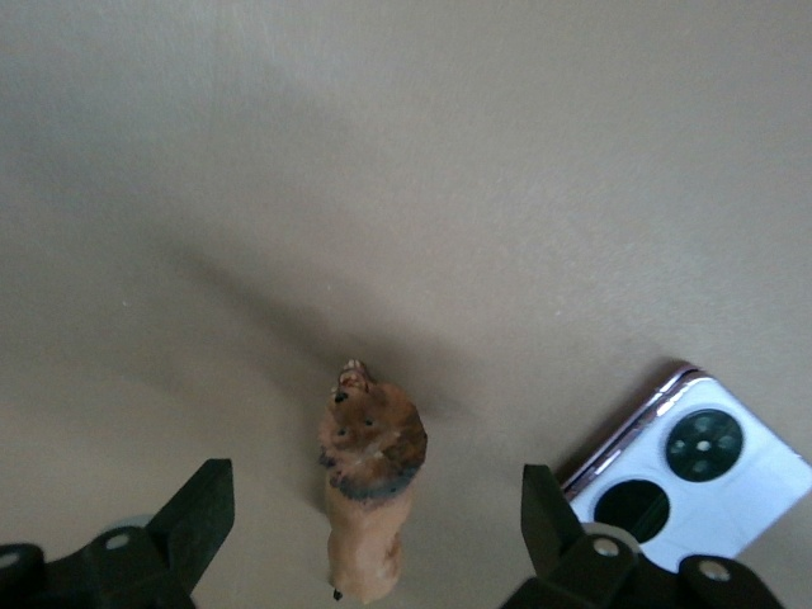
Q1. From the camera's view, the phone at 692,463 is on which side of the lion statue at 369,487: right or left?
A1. right

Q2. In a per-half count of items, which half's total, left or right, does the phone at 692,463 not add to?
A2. left

